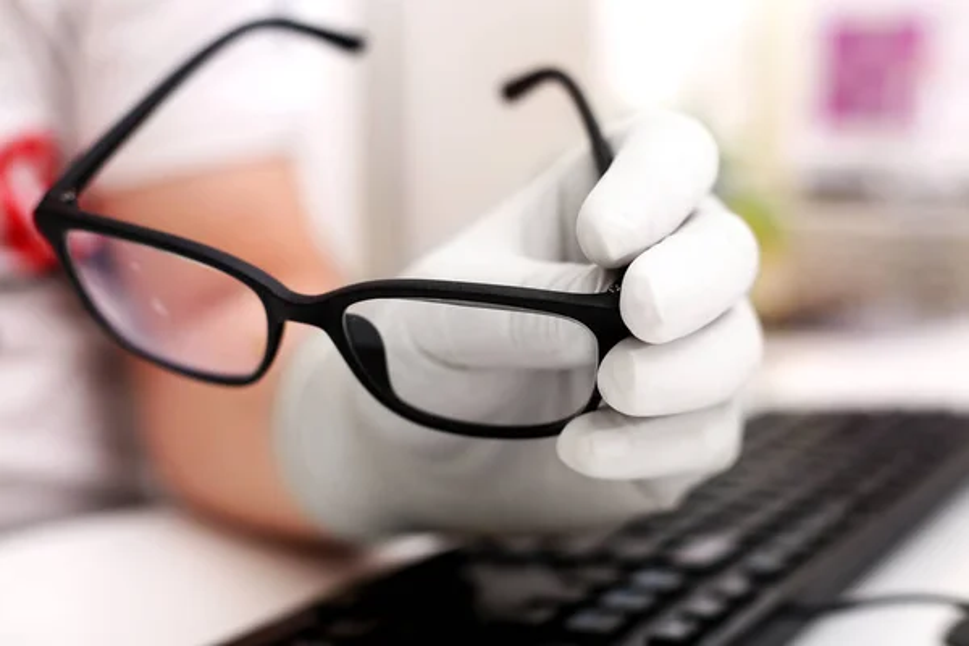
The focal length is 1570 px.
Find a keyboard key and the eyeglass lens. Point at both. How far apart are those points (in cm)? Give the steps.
Keyboard key: at (704, 551), depth ≈ 39.1 cm
Eyeglass lens: at (171, 306), depth ≈ 40.3 cm
Offset in the image plane ≈ 14.8 cm
Depth offset = 40.3 - 39.1 = 1.2 cm
Total distance = √(offset in the image plane² + depth offset²) = √(14.8² + 1.2²) = 14.8 cm
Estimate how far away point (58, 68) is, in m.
0.497
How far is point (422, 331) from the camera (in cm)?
34.8
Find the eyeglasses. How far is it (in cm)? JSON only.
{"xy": [341, 314], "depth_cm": 32.9}
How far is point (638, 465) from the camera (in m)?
0.342
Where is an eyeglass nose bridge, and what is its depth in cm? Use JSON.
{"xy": [307, 310], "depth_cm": 33.2}
